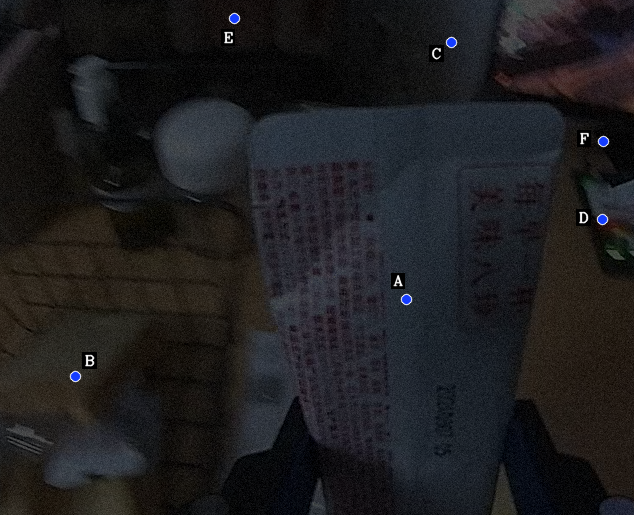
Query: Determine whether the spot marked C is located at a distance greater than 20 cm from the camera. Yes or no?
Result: Yes
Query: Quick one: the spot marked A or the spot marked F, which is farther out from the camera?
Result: spot marked F
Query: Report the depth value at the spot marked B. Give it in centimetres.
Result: 25.4
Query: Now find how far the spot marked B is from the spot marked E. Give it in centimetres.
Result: 27.2
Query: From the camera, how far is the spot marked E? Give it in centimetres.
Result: 36.3
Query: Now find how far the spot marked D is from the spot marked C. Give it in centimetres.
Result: 23.7
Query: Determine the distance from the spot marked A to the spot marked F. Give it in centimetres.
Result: 54.1
